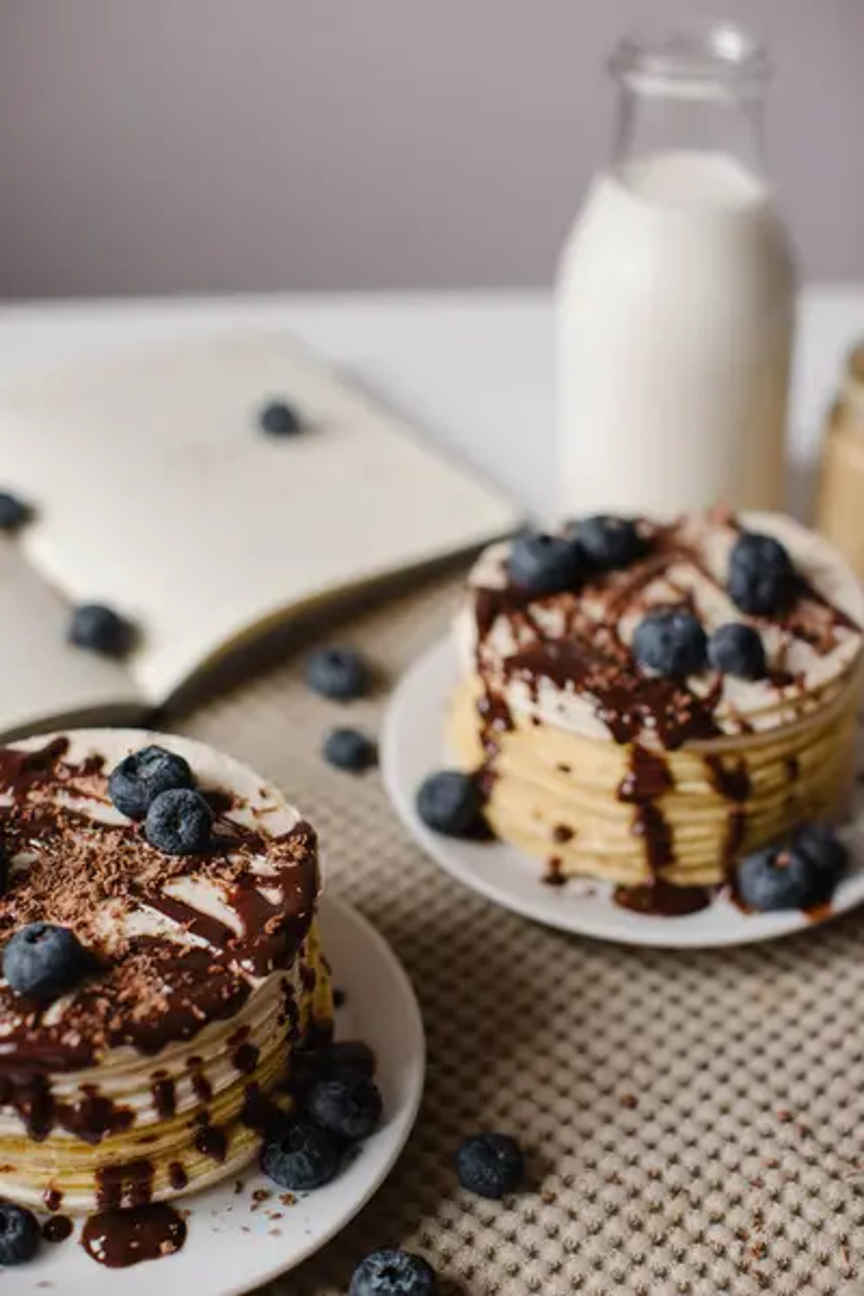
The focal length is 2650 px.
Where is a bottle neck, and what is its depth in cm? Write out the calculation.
Pixel: (692, 93)
Edges: (621, 91), (763, 96)
Apparent size = √((763 − 621)² + (96 − 91)²) = 142 px
Actual size ≈ 4.7 cm
Distance = focal length × actual size ÷ apparent size = 2650 × 4.7 ÷ 142 = 87.7 cm
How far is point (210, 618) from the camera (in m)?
0.860
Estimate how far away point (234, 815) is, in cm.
70.2
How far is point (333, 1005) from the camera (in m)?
0.722
